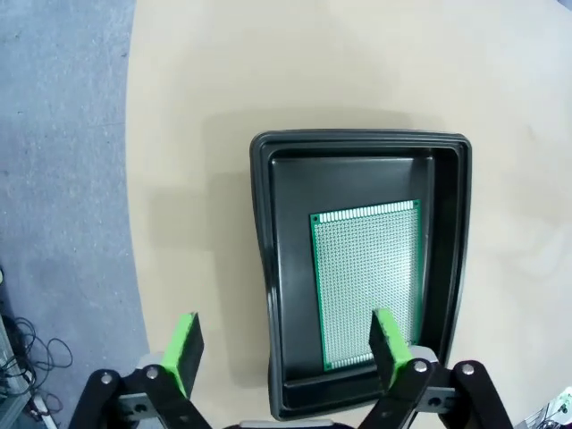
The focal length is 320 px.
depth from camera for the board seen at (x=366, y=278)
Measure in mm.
about 215 millimeters
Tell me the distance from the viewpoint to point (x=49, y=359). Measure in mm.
about 1016 millimeters
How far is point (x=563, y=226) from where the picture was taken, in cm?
about 26.2 centimeters
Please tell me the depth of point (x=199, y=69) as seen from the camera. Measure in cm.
about 17.4 centimeters
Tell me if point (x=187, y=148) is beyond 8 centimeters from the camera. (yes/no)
yes
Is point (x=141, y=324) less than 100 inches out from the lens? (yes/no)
yes
